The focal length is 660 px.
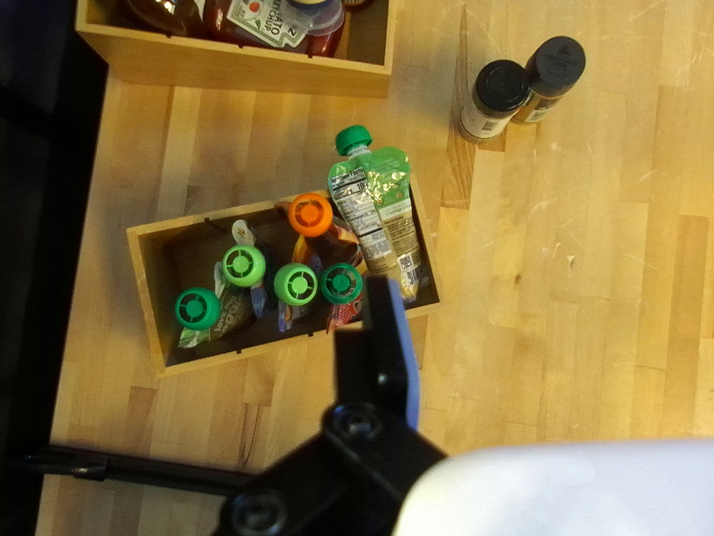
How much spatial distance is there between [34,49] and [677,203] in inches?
30.07

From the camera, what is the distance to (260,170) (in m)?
0.651

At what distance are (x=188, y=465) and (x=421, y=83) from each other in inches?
17.40

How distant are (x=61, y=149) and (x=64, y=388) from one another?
403mm

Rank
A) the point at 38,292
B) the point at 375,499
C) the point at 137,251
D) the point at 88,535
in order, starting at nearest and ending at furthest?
the point at 375,499, the point at 137,251, the point at 88,535, the point at 38,292

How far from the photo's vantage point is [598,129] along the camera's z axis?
65.8cm

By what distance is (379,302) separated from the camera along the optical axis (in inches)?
5.22

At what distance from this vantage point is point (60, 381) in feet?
2.076

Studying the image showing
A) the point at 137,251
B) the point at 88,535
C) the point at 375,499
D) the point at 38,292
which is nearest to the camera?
the point at 375,499

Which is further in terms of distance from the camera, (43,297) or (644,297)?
(43,297)

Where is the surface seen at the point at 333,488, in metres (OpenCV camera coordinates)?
(-0.004, 0.034, 0.101)

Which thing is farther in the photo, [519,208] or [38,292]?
[38,292]

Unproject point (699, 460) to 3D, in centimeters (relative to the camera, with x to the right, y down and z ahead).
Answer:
(4.1, 2.3, 8.1)

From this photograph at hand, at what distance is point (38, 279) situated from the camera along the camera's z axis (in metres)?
0.869

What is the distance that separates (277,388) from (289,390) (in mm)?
12

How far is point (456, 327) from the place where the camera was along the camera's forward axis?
2.097 feet

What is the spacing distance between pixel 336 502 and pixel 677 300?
2.047ft

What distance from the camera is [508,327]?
64.0 centimetres

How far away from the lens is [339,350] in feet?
0.433

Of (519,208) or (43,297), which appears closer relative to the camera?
(519,208)

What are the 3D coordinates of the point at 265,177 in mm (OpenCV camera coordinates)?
(-92, -91, 650)

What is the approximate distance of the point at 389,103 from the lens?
0.658 m

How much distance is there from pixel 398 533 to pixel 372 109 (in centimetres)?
61.1
